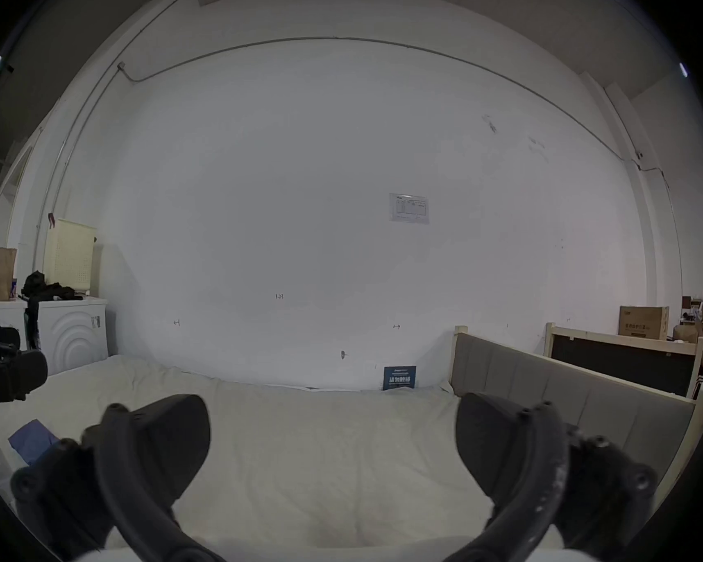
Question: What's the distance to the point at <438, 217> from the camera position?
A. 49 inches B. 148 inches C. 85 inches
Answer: A.

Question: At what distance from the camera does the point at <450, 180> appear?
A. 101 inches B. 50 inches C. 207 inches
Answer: B.

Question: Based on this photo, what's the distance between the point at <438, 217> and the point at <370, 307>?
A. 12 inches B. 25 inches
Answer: B.

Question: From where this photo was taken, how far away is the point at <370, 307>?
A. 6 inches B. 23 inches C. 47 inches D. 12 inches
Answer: C.

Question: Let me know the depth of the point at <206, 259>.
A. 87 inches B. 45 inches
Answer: B.

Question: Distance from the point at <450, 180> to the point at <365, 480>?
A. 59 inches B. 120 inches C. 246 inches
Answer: A.

